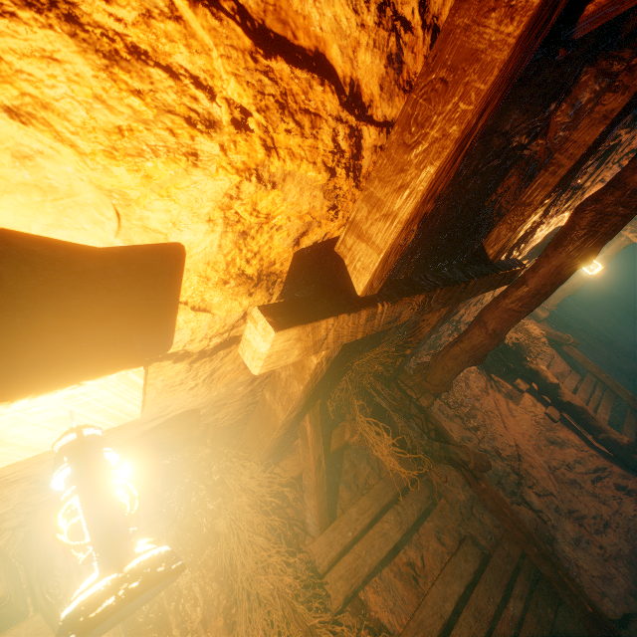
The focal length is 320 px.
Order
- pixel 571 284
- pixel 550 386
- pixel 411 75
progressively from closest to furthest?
pixel 411 75, pixel 550 386, pixel 571 284

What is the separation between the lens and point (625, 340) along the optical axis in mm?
13102

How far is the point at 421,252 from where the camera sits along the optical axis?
2.78m

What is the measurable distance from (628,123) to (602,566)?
222 inches

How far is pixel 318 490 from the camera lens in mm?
3059

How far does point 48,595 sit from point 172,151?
2.61 m

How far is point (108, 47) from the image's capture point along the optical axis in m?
0.73

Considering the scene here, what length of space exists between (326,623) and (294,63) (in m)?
3.20

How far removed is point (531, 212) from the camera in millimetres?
2570

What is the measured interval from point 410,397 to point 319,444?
1611 millimetres

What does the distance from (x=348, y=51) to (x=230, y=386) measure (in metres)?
2.16

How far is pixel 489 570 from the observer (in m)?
3.38

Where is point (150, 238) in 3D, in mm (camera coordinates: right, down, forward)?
(-536, -256, 1019)

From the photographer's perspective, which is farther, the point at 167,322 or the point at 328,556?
the point at 328,556

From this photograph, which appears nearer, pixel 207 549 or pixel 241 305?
pixel 241 305

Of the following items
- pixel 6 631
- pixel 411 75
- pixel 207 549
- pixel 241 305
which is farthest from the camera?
pixel 207 549

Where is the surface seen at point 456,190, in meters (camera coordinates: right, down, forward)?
(1.06, -0.98, 2.44)

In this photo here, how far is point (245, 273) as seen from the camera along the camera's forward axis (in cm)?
148

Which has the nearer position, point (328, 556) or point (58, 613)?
point (58, 613)

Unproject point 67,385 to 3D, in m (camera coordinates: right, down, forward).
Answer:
(-0.62, 0.17, 0.79)

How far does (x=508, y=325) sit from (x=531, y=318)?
20.7ft

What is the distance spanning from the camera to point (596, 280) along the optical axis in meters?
18.0

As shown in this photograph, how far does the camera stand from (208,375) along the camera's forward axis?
1949 millimetres
